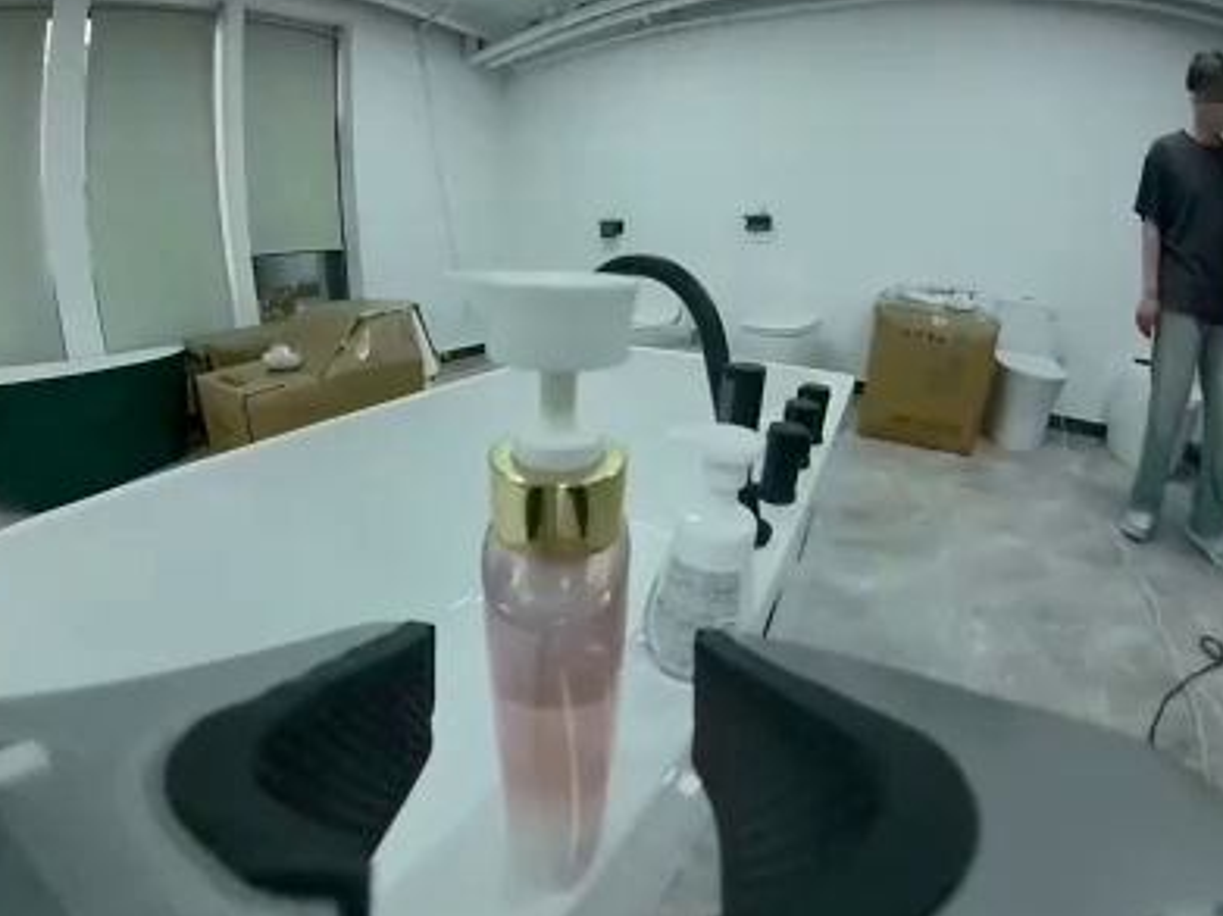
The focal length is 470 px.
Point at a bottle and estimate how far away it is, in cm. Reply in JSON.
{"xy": [702, 586], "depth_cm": 25.0}
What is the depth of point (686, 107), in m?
3.00
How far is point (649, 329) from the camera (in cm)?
294.1
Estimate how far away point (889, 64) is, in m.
2.16
